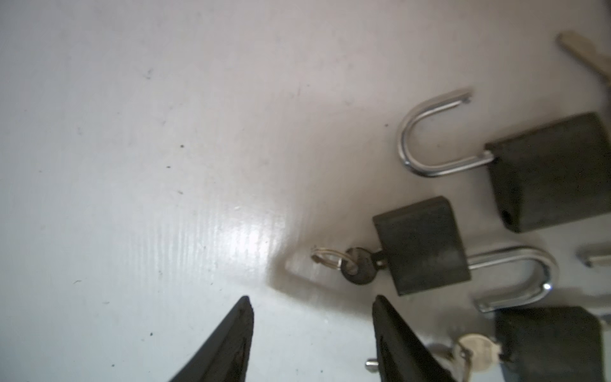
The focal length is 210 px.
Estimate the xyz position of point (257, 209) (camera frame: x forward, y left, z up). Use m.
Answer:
(0.103, 0.027, -0.011)

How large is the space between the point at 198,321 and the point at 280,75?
130mm

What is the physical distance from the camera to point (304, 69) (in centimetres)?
8.7

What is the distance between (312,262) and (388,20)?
0.10m

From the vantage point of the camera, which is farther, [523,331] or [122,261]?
[122,261]

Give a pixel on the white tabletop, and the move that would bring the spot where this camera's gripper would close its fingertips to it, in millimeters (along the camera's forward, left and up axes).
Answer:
(132, 139), offset (12, 89, 72)

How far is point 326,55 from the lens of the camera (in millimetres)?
85

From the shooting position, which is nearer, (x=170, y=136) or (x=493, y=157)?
(x=493, y=157)

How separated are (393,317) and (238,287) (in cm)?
7.7

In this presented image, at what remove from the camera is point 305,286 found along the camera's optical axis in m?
0.11

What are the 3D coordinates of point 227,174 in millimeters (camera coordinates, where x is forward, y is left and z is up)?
(102, 41, 5)

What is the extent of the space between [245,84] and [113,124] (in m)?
0.07

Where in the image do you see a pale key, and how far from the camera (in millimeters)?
(475,350), 96 millimeters

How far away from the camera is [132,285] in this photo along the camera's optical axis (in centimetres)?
12.4

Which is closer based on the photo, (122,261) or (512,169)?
(512,169)

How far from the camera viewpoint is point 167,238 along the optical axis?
0.374 ft

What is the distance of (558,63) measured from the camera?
0.07 meters

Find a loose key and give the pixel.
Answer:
(581,50)

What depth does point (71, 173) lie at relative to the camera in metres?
0.12

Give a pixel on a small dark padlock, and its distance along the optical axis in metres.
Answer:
[422, 245], 0.086 metres

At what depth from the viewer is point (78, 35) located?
0.10 meters

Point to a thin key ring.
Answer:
(327,256)
